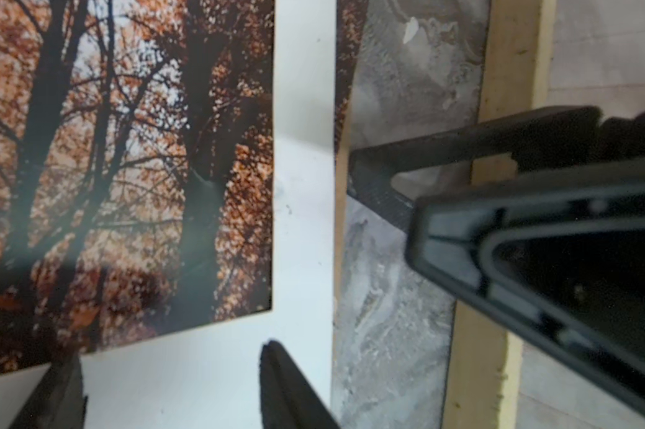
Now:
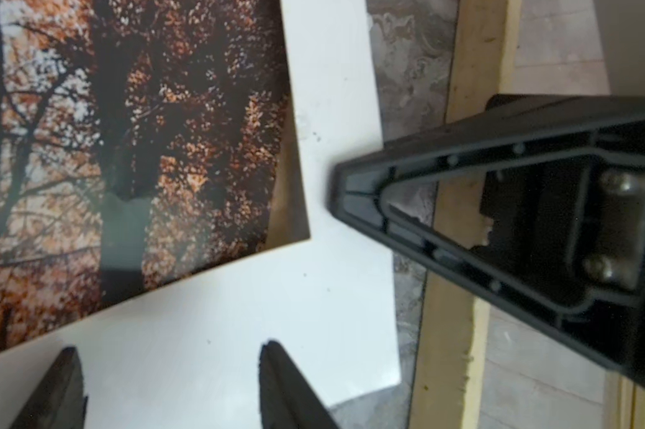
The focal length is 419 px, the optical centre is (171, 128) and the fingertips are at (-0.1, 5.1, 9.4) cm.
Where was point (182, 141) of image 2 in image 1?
[254, 132]
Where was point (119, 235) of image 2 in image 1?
[198, 212]
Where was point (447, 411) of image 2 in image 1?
out of view
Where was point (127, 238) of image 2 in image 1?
[204, 215]
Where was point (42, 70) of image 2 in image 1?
[144, 58]
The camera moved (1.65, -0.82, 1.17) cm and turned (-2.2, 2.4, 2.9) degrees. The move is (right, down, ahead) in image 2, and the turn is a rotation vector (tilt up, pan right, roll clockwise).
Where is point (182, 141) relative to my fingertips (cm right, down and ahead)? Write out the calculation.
In image 1: (254, 132)
Lens distortion: small
Without the rotation = (254, 132) rotated by (2.2, -2.4, -2.9) degrees = (236, 112)
Parallax in x = 236 - 182 = 54 px
Pixels from centre = 236 - 171 = 65 px
Depth = (focal length × move right - pixels from centre × move ahead) / parallax = (419 × 1.65 - 65 × 1.17) / 54 = (691.35 - 76.05) / 54 = 615.3 / 54 = 11.4 cm
Right of the camera = (x - centre x) × depth / focal length = (182 - 171) × 11.4 / 419 = 0.3 cm
Down from the camera = (y - centre y) × depth / focal length = (141 - 128) × 11.4 / 419 = 0.4 cm
Offset = (right, down, depth) - fingertips = (0.3, 0.4, 11.4) - (-0.1, 5.1, 9.4) = (0.4, -4.7, 2.0) cm
Would the fingertips close on that exact spot? no
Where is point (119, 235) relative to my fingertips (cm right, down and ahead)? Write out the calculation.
In image 1: (198, 212)
Lens distortion: small
Without the rotation = (198, 212) rotated by (2.2, -2.4, -2.9) degrees = (184, 194)
Parallax in x = 184 - 119 = 65 px
Pixels from centre = 184 - 171 = 13 px
Depth = (focal length × move right - pixels from centre × move ahead) / parallax = (419 × 1.65 - 13 × 1.17) / 65 = (691.35 - 15.21) / 65 = 676.14 / 65 = 10.4 cm
Right of the camera ≈ -1.3 cm
Down from the camera ≈ 2.5 cm
Offset = (right, down, depth) - fingertips = (-1.3, 2.5, 10.4) - (-0.1, 5.1, 9.4) = (-1.2, -2.6, 1.0) cm
Would the fingertips close on that exact spot? no
